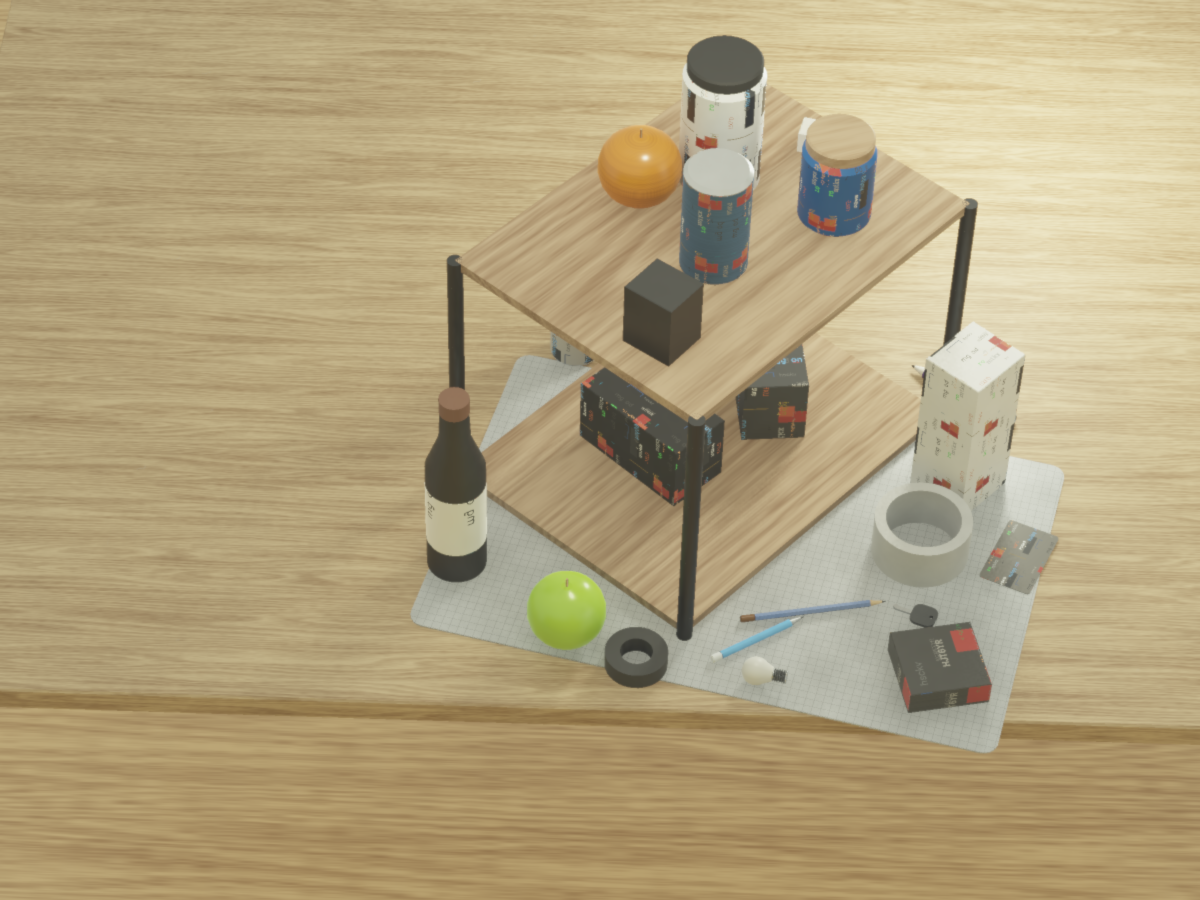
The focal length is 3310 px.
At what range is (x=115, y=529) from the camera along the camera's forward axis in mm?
3330

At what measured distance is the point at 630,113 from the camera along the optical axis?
3784 mm

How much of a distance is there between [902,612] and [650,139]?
53.1 cm

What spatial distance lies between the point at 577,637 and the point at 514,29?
968 mm

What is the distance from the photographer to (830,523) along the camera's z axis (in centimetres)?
335.2

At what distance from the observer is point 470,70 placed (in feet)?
12.566

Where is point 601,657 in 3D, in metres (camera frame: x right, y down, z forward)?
(0.001, 0.202, 3.225)

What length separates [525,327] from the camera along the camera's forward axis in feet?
11.616

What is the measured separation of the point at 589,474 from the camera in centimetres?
337.8

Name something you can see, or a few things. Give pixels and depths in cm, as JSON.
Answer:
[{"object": "box", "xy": [644, 435], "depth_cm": 331.9}, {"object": "jar", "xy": [723, 99], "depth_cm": 312.9}]

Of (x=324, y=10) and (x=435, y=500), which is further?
(x=324, y=10)

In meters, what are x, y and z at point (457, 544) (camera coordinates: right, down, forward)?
(-0.140, 0.093, 3.247)

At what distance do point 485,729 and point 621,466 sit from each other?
41.51 inches

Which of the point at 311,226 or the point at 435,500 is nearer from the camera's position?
the point at 435,500

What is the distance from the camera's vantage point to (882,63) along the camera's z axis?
12.642 feet

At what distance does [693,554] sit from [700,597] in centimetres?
12.6

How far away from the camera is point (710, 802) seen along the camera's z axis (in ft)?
14.066

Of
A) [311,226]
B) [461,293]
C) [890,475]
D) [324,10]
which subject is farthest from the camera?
[324,10]
